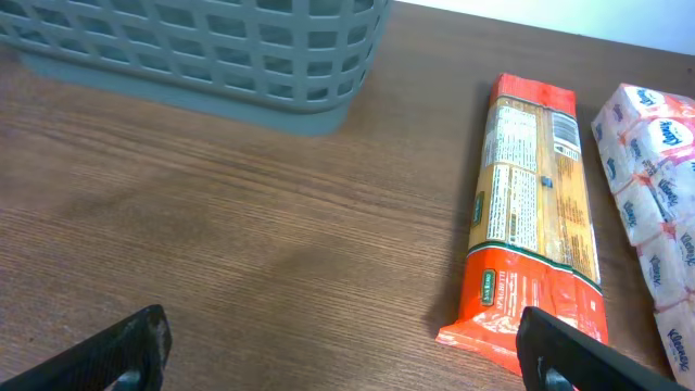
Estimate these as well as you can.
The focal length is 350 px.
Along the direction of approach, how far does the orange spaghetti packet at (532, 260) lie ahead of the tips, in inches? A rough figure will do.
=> 4 inches
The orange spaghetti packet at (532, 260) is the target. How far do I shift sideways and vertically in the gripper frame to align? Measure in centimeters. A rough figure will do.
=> Right by 12 centimeters and down by 6 centimeters
